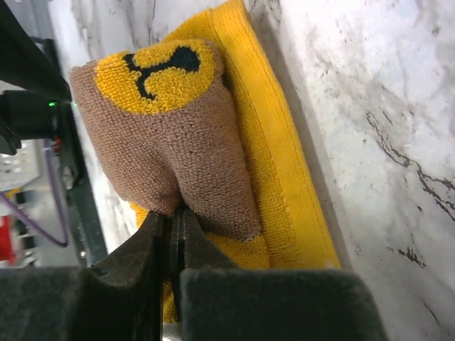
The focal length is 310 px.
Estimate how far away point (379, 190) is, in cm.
10.3
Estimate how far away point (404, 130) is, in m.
0.10
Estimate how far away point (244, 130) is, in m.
0.13
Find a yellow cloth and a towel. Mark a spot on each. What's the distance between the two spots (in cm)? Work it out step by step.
Yellow cloth: pixel (293, 245), depth ≈ 12.2 cm
Towel: pixel (182, 101), depth ≈ 11.4 cm
Offset across the image ≈ 7.0 cm
Depth offset = 12.2 - 11.4 = 0.8 cm
Straight-line distance = sqrt(offset across the image^2 + depth offset^2) = sqrt(7.0^2 + 0.8^2) = 7.0 cm
